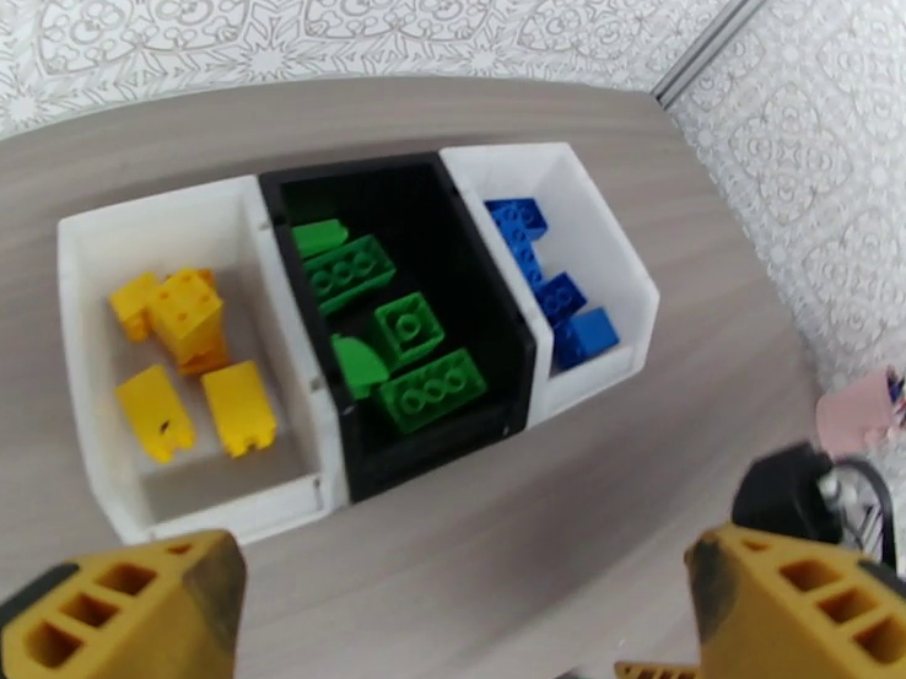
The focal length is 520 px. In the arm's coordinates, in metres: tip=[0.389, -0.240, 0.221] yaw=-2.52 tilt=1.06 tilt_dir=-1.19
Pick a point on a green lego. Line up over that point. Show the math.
Green lego: at (435, 389)
Going straight down, the gripper lands at: (312, 577)
Offset right in the image ≈ 0.062 m
Offset up in the image ≈ 0.119 m
Image right, in the arm's axes = (cos(yaw), sin(yaw)) = (cos(-2.52), sin(-2.52)) = (-0.813, -0.582)
Image up, in the arm's axes = (-sin(yaw), cos(yaw)) = (0.582, -0.813)
Move = offset right · image right + offset up · image up = 0.062 · (-0.813, -0.582) + 0.119 · (0.582, -0.813) = (0.019, -0.133) m
Target = tip + move = (0.389, -0.240) + (0.019, -0.133) = (0.408, -0.373) m
Length of the move = √(0.019² + (-0.133)²) = 0.134 m
Lined up before moving (within 0.02 m)? 0.134 ≥ 0.02, so no
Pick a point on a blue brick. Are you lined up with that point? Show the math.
Blue brick: at (533, 231)
Going straight down, the gripper lands at: (312, 577)
Offset right in the image ≈ 0.137 m
Offset up in the image ≈ 0.260 m
Image right, in the arm's axes = (cos(yaw), sin(yaw)) = (cos(-2.52), sin(-2.52)) = (-0.813, -0.582)
Image up, in the arm's axes = (-sin(yaw), cos(yaw)) = (0.582, -0.813)
Move = offset right · image right + offset up · image up = 0.137 · (-0.813, -0.582) + 0.260 · (0.582, -0.813) = (0.040, -0.291) m
Target = tip + move = (0.389, -0.240) + (0.040, -0.291) = (0.429, -0.531) m
Length of the move = √(0.040² + (-0.291)²) = 0.294 m
Lined up (within 0.02 m)? 0.294 ≥ 0.02, so no
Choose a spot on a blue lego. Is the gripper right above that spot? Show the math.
Blue lego: at (588, 334)
Going straight down, the gripper lands at: (312, 577)
Offset right in the image ≈ 0.172 m
Offset up in the image ≈ 0.172 m
Image right, in the arm's axes = (cos(yaw), sin(yaw)) = (cos(-2.52), sin(-2.52)) = (-0.813, -0.582)
Image up, in the arm's axes = (-sin(yaw), cos(yaw)) = (0.582, -0.813)
Move = offset right · image right + offset up · image up = 0.172 · (-0.813, -0.582) + 0.172 · (0.582, -0.813) = (-0.040, -0.240) m
Target = tip + move = (0.389, -0.240) + (-0.040, -0.240) = (0.349, -0.480) m
Length of the move = √((-0.040)² + (-0.240)²) = 0.243 m
Lined up (within 0.02 m)? 0.243 ≥ 0.02, so no
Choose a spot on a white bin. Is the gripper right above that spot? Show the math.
White bin: at (584, 244)
Going straight down, the gripper lands at: (312, 577)
Offset right in the image ≈ 0.169 m
Offset up in the image ≈ 0.242 m
Image right, in the arm's axes = (cos(yaw), sin(yaw)) = (cos(-2.52), sin(-2.52)) = (-0.813, -0.582)
Image up, in the arm's axes = (-sin(yaw), cos(yaw)) = (0.582, -0.813)
Move = offset right · image right + offset up · image up = 0.169 · (-0.813, -0.582) + 0.242 · (0.582, -0.813) = (0.003, -0.295) m
Target = tip + move = (0.389, -0.240) + (0.003, -0.295) = (0.392, -0.535) m
Length of the move = √(0.003² + (-0.295)²) = 0.295 m
Lined up (within 0.02 m)? 0.295 ≥ 0.02, so no
